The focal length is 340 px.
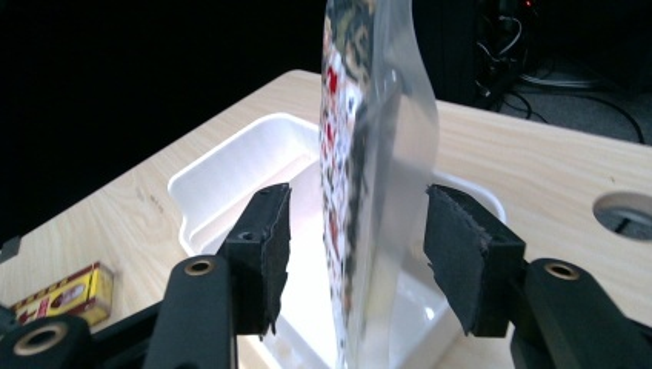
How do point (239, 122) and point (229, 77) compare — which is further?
point (229, 77)

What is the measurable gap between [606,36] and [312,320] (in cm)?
156.2

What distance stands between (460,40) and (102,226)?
1.286m

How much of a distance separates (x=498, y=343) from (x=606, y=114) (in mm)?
1483

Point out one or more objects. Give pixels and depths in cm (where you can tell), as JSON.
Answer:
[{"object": "bag", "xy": [380, 154]}, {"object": "tray", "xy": [223, 176], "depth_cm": 30.7}]

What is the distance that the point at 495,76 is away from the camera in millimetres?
1419

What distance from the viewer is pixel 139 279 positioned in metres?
0.341

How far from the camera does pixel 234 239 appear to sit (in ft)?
0.238

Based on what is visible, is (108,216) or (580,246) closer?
(580,246)

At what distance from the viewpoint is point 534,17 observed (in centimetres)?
136.9

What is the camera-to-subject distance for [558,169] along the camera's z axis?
0.979 ft

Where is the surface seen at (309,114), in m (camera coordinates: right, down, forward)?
(-0.023, -0.102, 0.491)

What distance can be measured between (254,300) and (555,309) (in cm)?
5.8

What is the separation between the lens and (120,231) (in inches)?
16.18

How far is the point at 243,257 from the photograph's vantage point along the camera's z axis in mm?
72

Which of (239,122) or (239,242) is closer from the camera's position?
(239,242)

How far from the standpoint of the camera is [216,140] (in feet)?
1.686

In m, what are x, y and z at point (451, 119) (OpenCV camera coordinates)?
(0.148, -0.077, 0.393)
